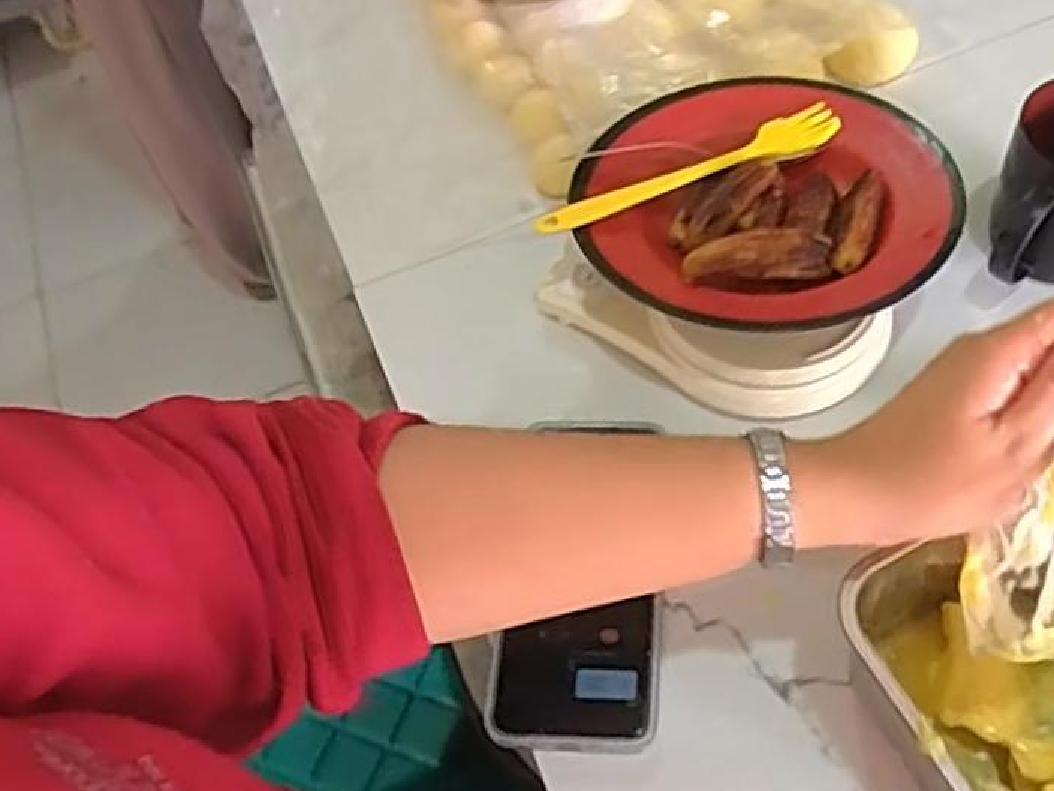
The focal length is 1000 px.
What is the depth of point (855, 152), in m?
0.551
